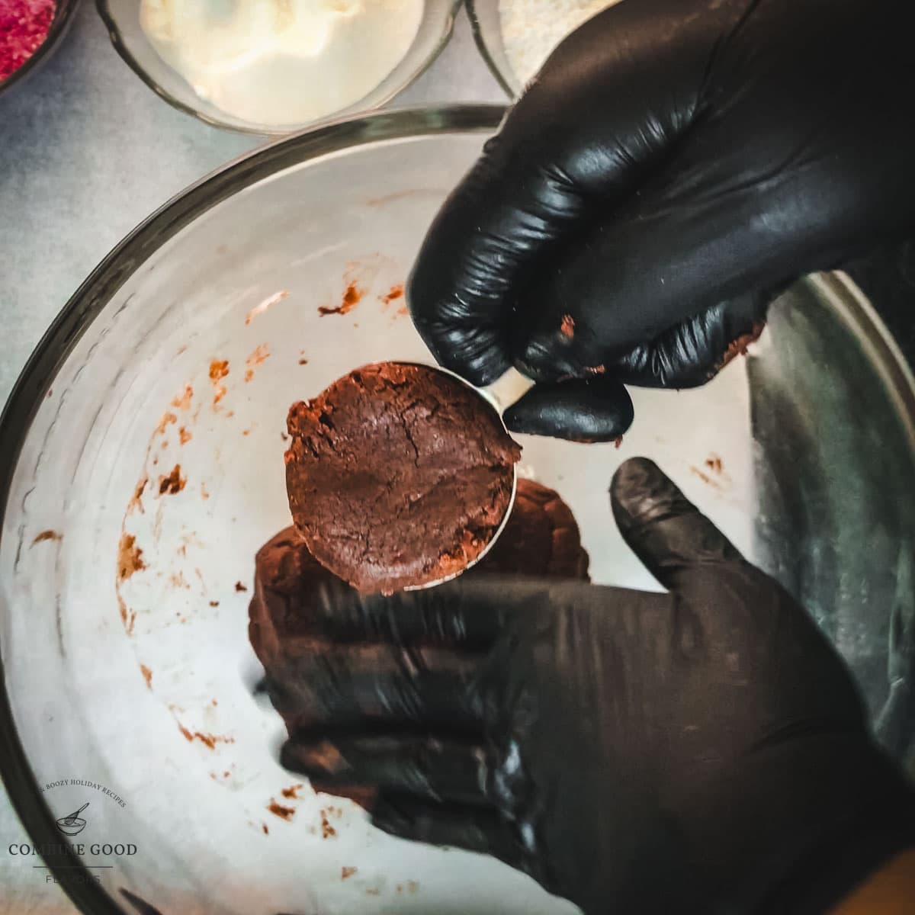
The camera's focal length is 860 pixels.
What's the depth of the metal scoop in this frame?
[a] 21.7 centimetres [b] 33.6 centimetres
a

